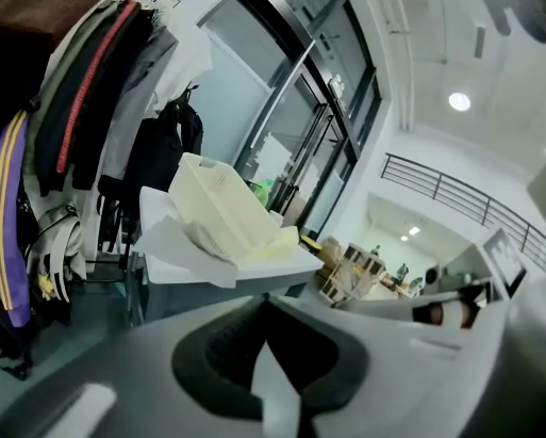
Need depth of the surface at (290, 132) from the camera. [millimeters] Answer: about 1782 mm
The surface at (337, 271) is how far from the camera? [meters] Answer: about 2.280 m
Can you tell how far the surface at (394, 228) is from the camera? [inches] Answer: about 169.6 in
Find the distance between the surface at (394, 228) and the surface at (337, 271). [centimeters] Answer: about 343.5 cm
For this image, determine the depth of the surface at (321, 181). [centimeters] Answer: about 273.7 cm
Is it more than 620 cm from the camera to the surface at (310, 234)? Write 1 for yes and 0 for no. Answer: 0
